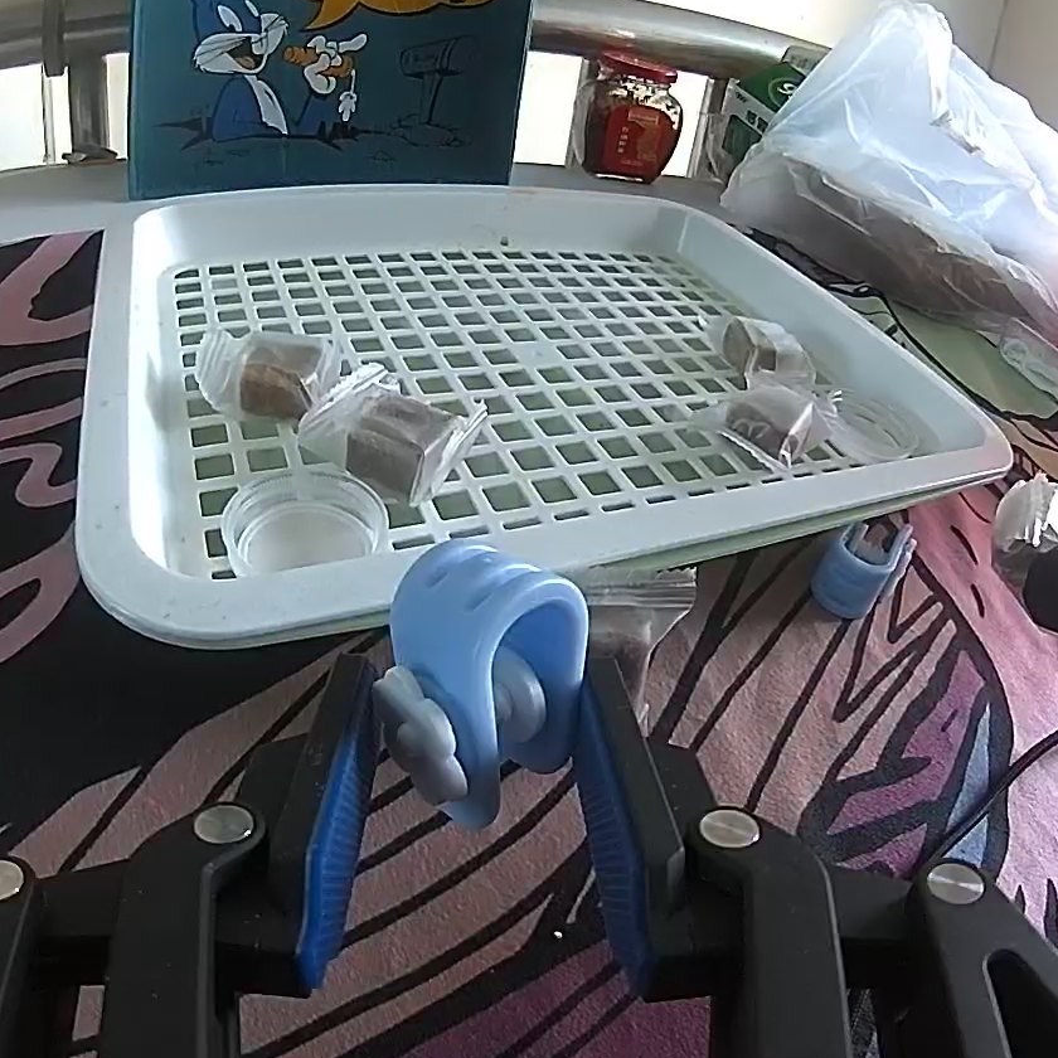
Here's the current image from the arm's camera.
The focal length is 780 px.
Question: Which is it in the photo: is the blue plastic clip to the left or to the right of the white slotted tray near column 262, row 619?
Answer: Right.

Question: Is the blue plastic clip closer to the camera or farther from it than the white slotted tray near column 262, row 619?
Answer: Closer.

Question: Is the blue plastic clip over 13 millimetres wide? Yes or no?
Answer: Yes.

